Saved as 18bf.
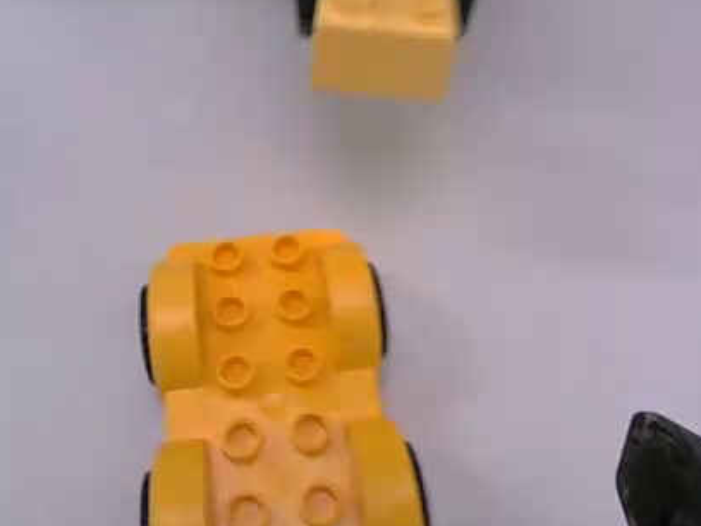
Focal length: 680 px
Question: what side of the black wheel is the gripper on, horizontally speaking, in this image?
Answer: right

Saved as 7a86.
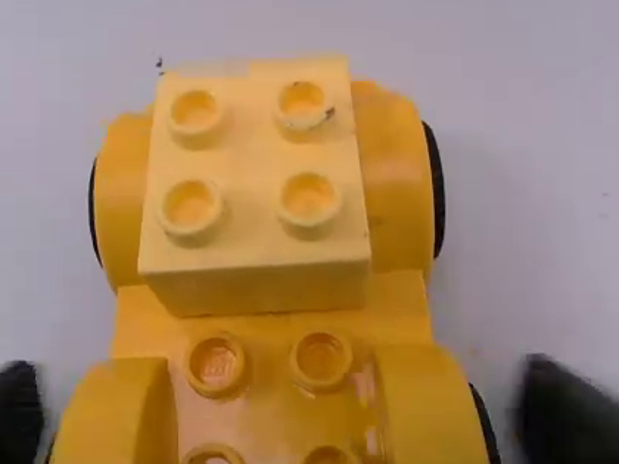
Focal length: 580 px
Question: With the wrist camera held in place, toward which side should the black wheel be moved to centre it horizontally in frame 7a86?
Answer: left

